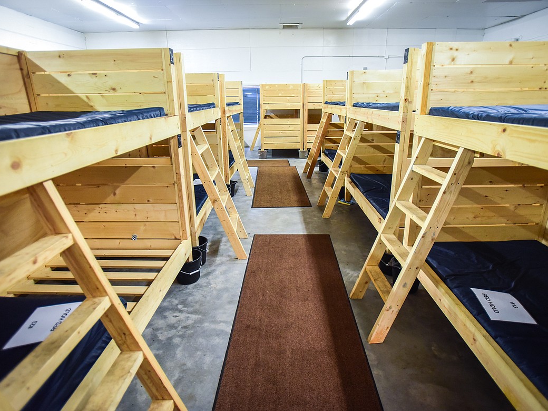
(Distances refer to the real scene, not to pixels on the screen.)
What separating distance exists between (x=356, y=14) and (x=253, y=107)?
153 inches

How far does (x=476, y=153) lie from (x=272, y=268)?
6.18ft

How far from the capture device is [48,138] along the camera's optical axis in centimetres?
89

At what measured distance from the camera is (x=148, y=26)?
844 cm

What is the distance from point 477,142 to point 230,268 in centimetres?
212

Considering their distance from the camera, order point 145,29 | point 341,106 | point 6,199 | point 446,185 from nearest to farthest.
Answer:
point 446,185
point 6,199
point 341,106
point 145,29

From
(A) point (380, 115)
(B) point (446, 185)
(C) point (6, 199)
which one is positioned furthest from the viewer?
(A) point (380, 115)

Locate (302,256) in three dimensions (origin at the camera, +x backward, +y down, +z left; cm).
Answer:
(-301, 49, -28)

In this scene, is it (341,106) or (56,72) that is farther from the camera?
(341,106)

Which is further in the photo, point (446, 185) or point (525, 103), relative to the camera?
point (525, 103)

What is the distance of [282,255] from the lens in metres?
3.05

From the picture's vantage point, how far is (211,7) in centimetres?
670

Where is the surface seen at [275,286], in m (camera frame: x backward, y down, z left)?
(-2.53, 0.65, -0.01)

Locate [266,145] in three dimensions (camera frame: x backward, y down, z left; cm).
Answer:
(-759, -144, 18)

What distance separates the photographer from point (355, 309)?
7.35ft

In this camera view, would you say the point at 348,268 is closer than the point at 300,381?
No

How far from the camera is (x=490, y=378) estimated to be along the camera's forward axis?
165cm

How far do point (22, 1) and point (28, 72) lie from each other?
590 centimetres

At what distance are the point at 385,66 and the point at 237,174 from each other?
6160mm

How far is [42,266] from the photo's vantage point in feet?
7.34

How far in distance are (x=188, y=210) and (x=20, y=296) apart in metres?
1.17

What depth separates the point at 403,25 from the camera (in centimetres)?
875

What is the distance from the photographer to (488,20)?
8224 mm
